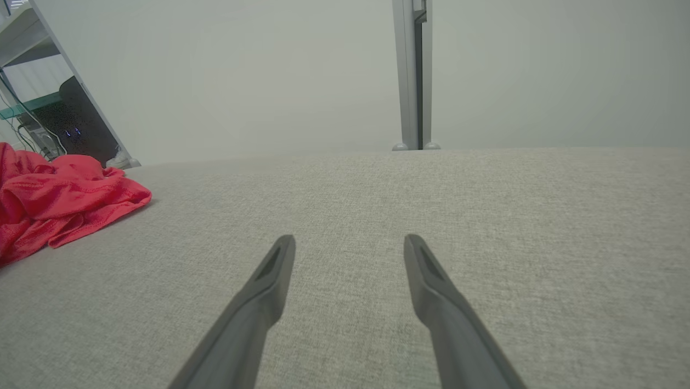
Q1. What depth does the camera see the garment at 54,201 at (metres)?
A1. 0.27

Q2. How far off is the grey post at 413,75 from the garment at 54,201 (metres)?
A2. 0.58

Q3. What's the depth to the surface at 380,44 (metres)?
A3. 0.54

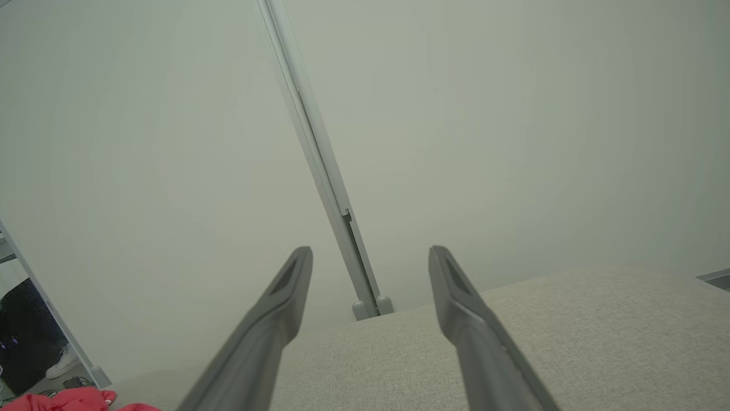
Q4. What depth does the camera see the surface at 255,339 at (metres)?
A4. 0.07

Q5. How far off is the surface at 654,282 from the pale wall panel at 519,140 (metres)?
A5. 0.40

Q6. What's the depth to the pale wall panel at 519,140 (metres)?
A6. 0.67

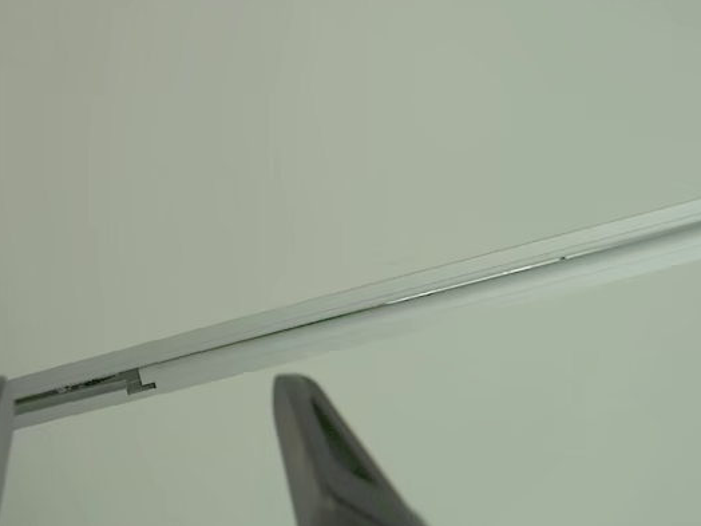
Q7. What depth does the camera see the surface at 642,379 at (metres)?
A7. 0.95

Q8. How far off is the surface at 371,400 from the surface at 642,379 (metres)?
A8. 0.35

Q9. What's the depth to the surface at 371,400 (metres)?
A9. 0.83

